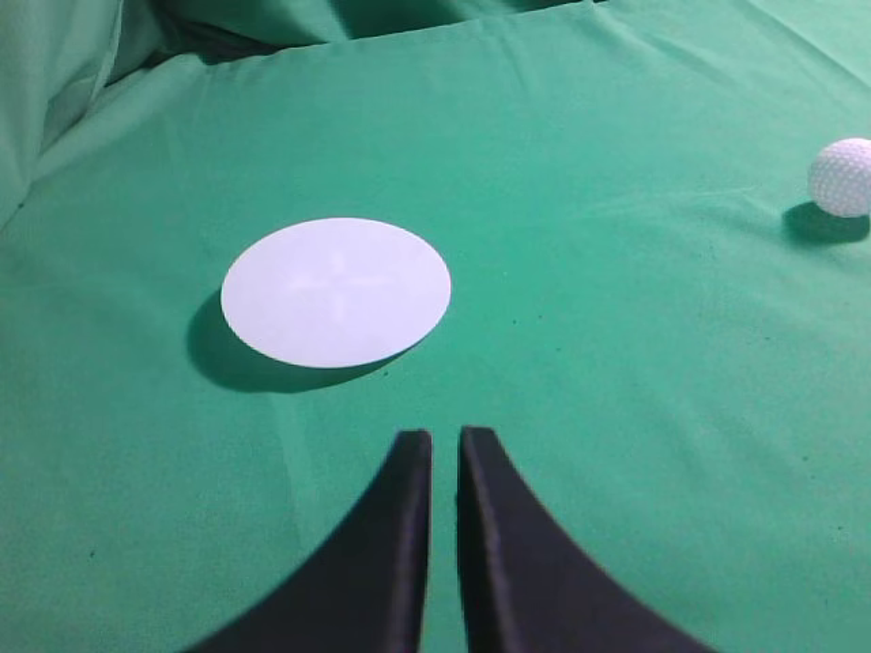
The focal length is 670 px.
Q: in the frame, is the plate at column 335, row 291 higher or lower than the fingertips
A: higher
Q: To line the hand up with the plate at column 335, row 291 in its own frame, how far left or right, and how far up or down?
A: 5.6 cm to the left and 4.6 cm down
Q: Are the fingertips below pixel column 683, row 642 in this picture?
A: no
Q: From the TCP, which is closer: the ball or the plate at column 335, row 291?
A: plate
